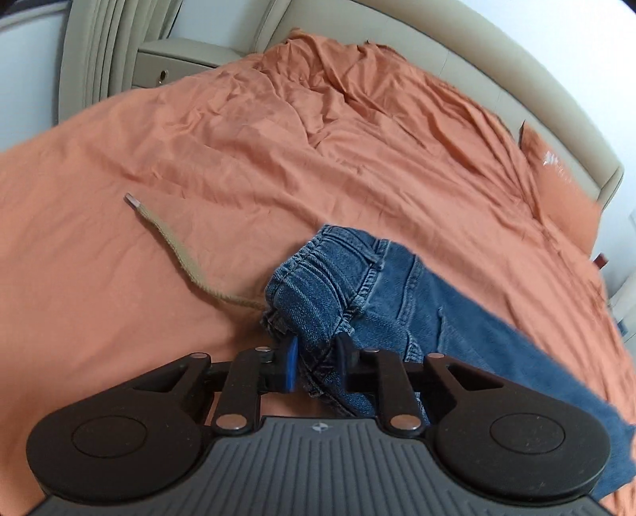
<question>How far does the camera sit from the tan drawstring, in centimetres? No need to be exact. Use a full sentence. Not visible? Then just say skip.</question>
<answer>From the lens, the tan drawstring is about 20 cm away.</answer>
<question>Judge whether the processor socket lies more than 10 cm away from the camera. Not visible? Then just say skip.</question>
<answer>skip</answer>
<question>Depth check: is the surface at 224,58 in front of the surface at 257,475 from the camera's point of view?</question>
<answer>no</answer>
